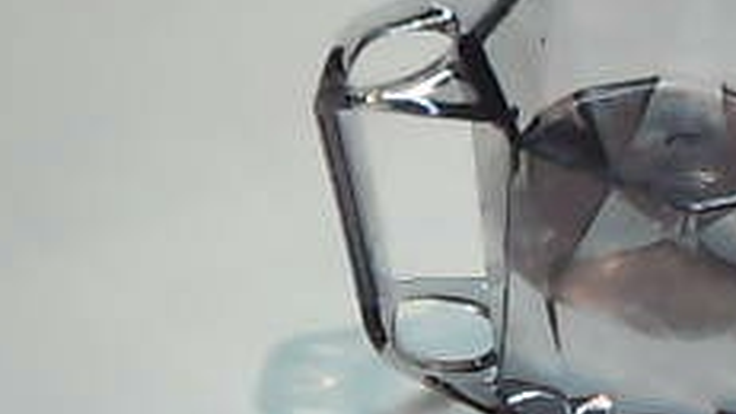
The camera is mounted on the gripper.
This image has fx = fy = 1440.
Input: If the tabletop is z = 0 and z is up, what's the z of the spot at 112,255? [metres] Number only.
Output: 0.00
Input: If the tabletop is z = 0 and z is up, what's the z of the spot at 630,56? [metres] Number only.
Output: 0.08
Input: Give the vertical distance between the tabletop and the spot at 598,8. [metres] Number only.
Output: 0.09
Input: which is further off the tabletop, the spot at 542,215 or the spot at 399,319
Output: spot at 542,215
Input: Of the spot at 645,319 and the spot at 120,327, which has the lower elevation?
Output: spot at 120,327
